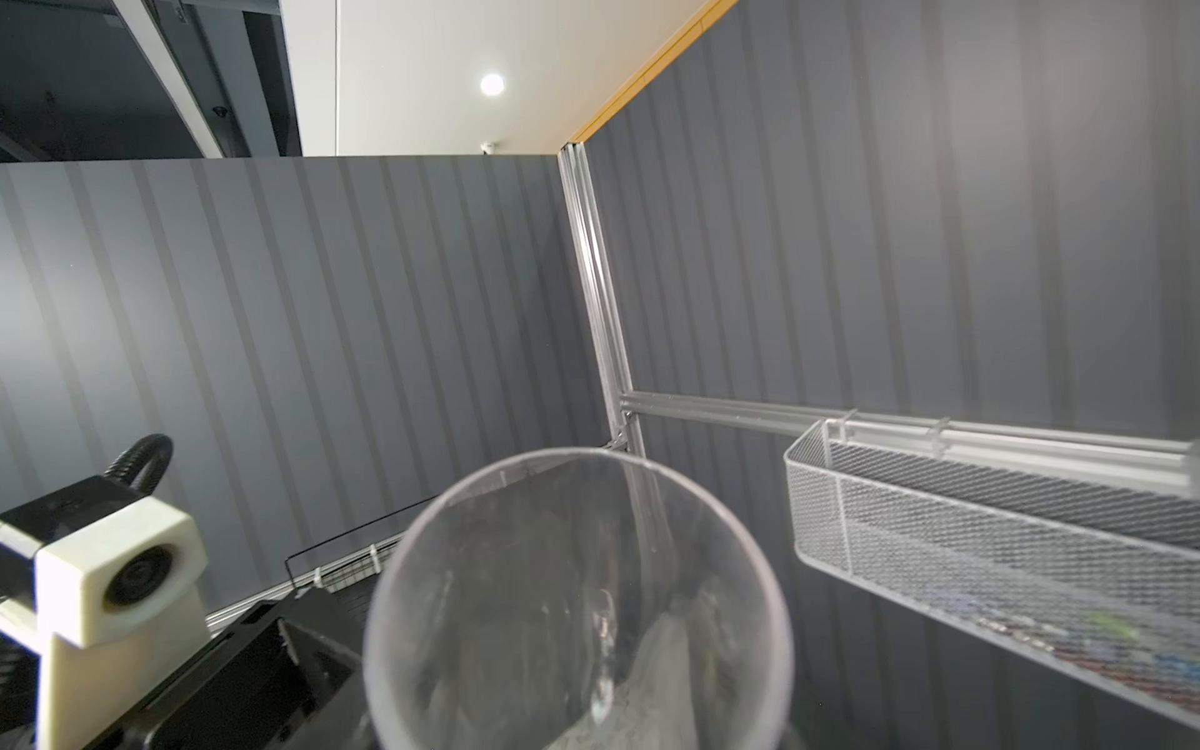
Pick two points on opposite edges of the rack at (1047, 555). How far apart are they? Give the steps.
Physical size ≈ 16.2 cm
Edge pixels: (974, 635), (1054, 441)
Size in the image = √((1054 - 974)² + (635 - 441)²) = 210 px
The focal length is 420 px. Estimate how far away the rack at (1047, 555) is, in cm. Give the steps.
Depth = focal length · physical size / size in the image = 420 · 16.2 / 210 = 32.4 cm
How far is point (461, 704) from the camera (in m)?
0.07
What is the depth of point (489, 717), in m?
0.09
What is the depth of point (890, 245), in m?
0.42
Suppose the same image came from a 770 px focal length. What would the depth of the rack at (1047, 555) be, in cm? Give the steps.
Depth = focal length · physical size / size in the image = 770 · 16.2 / 210 = 59.4 cm
